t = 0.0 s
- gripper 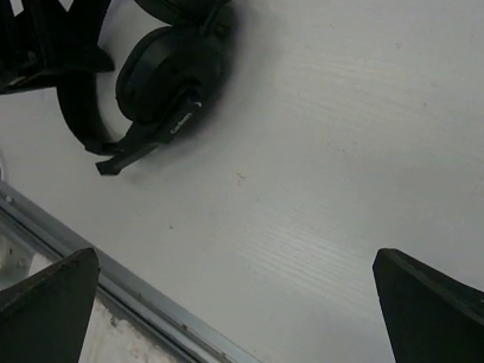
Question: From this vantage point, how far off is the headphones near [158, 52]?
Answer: The distance from the camera to the headphones near [158, 52] comes out to 12.5 inches.

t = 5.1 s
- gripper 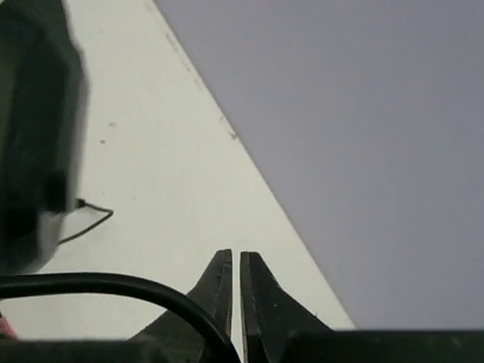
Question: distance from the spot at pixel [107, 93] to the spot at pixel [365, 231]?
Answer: The real-world distance between the spot at pixel [107, 93] and the spot at pixel [365, 231] is approximately 15.4 inches.

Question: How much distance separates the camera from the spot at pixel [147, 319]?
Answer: The spot at pixel [147, 319] appears at a camera distance of 18.8 inches.

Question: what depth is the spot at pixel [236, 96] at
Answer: The z-distance from the camera to the spot at pixel [236, 96] is 25.5 inches.

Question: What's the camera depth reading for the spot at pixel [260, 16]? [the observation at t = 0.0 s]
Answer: The distance between the lens and the spot at pixel [260, 16] is 13.9 inches.

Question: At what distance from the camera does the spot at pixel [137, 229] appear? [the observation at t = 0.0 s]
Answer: The camera sees the spot at pixel [137, 229] at a depth of 16.2 inches.

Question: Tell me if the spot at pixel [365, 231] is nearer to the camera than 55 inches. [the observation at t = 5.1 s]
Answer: Yes.

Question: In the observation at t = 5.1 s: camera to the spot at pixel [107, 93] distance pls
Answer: Along the camera's viewing axis, the spot at pixel [107, 93] is 20.9 inches out.

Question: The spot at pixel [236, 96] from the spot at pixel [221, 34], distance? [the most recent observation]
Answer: The actual distance between the spot at pixel [236, 96] and the spot at pixel [221, 34] is close to 3.3 inches.

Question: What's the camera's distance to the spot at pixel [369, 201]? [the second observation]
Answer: The camera sees the spot at pixel [369, 201] at a depth of 24.8 inches.

